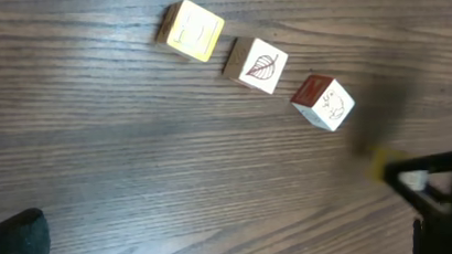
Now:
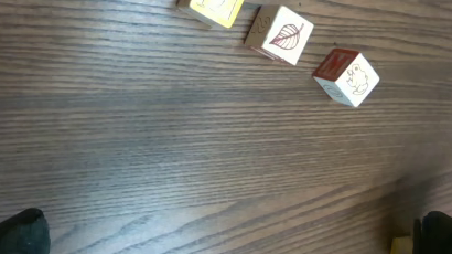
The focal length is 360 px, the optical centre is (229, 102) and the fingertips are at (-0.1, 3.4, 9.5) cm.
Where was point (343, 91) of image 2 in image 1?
[320, 116]
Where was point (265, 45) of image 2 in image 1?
[241, 76]
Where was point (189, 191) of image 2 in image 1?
[174, 221]
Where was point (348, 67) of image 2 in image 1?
[324, 93]
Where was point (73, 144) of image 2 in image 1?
[57, 179]
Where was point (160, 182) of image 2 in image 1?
[145, 213]
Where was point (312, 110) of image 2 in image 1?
[292, 135]
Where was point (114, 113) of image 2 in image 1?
[97, 147]
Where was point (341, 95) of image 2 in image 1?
[318, 120]
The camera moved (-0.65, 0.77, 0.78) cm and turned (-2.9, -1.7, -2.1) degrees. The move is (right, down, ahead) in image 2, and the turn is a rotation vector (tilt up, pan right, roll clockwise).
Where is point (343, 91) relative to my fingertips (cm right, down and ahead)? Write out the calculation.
Match in image 1: (320, 116)
Lens distortion: small
Corrected for the turn = (320, 116) rotated by (2.9, 1.7, 2.1) degrees = (331, 101)
Parallax in x = 331 - 343 = -12 px
Pixels from centre = 331 - 229 = 102 px
Depth = (focal length × move right - pixels from centre × move ahead) / parallax = (360 × (-0.65) - 102 × 0.78) / (-12) = (-234 - 79.56) / (-12) = -313.56 / (-12) = 26.1 cm
Right of the camera = (x - centre x) × depth / focal length = (343 - 229) × 26.1 / 360 = 8.3 cm
Down from the camera = (y - centre y) × depth / focal length = (91 - 102) × 26.1 / 360 = -0.8 cm
From the fingertips = (right, down, depth) - fingertips = (8.3, -0.8, 26.1) - (-0.1, 3.4, 9.5) = (8.4, -4.2, 16.6) cm
Would the fingertips close on that exact spot? no
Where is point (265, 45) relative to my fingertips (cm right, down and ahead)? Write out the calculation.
Match in image 1: (241, 76)
Lens distortion: small
Corrected for the turn = (241, 76) rotated by (2.9, 1.7, 2.1) degrees = (253, 58)
Parallax in y = 58 - 45 = 13 px
Pixels from centre = 58 - 102 = -44 px
Depth = (focal length × move down - pixels from centre × move ahead) / parallax = (360 × 0.77 - (-44) × 0.78) / 13 = (277.2 - (-34.32)) / 13 = 311.52 / 13 = 24.0 cm
Right of the camera = (x - centre x) × depth / focal length = (265 - 229) × 24.0 / 360 = 2.4 cm
Down from the camera = (y - centre y) × depth / focal length = (45 - 102) × 24.0 / 360 = -3.8 cm
From the fingertips = (right, down, depth) - fingertips = (2.4, -3.8, 24.0) - (-0.1, 3.4, 9.5) = (2.5, -7.2, 14.5) cm
Would the fingertips close on that exact spot? no
